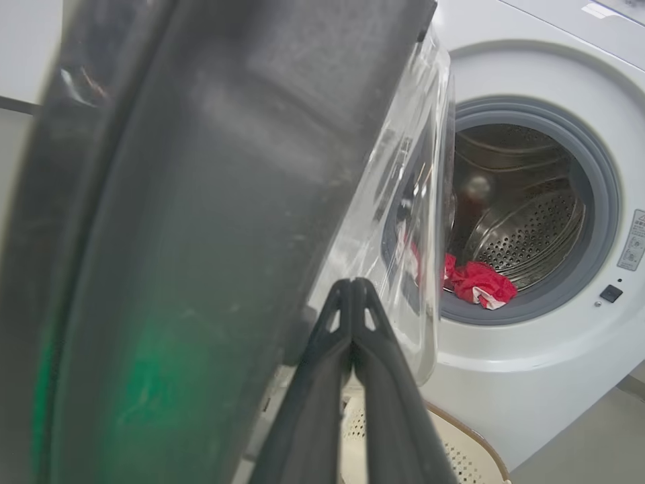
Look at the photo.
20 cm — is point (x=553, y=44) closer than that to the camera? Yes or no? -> no
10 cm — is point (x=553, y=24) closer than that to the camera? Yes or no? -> no
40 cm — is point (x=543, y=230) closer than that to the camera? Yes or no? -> no
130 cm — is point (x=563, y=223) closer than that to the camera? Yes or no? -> yes
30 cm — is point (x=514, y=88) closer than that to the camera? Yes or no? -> no
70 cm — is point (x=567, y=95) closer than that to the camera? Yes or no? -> yes
